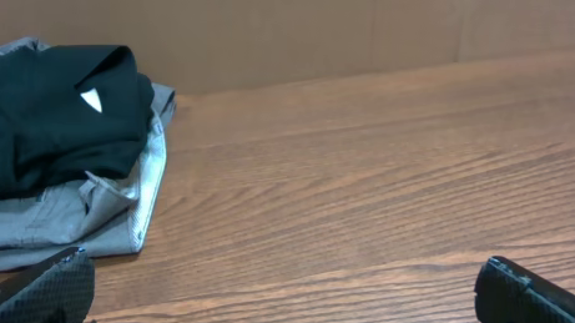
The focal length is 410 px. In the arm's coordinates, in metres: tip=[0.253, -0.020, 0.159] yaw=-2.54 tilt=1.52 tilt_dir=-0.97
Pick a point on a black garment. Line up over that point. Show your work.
Black garment: pixel (3, 135)
Where the gripper would land: below the picture
Offset right in the picture ≈ -0.235 m
Offset up in the picture ≈ 0.214 m
Picture right, in the arm's axes = (cos(yaw), sin(yaw)) = (cos(-2.54), sin(-2.54)) = (-0.824, -0.566)
Picture up, in the arm's axes = (-sin(yaw), cos(yaw)) = (0.566, -0.824)
Move = offset right × picture right + offset up × picture up = -0.235 × (-0.824, -0.566) + 0.214 × (0.566, -0.824) = (0.315, -0.043) m
New position = tip + move = (0.253, -0.020) + (0.315, -0.043) = (0.568, -0.063) m
Distance to move = √(0.315² + (-0.043)²) = 0.318 m
Already lined up (within 0.02 m)? 0.318 ≥ 0.02, so no
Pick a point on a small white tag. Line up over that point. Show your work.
Small white tag: pixel (91, 97)
Where the gripper would land: below the picture
Offset right in the picture ≈ -0.198 m
Offset up in the picture ≈ 0.294 m
Picture right, in the arm's axes = (cos(yaw), sin(yaw)) = (cos(-2.54), sin(-2.54)) = (-0.824, -0.566)
Picture up, in the arm's axes = (-sin(yaw), cos(yaw)) = (0.566, -0.824)
Move = offset right × picture right + offset up × picture up = -0.198 × (-0.824, -0.566) + 0.294 × (0.566, -0.824) = (0.330, -0.130) m
New position = tip + move = (0.253, -0.020) + (0.330, -0.130) = (0.583, -0.150) m
Distance to move = √(0.330² + (-0.130)²) = 0.355 m
Already lined up (within 0.02 m)? 0.355 ≥ 0.02, so no
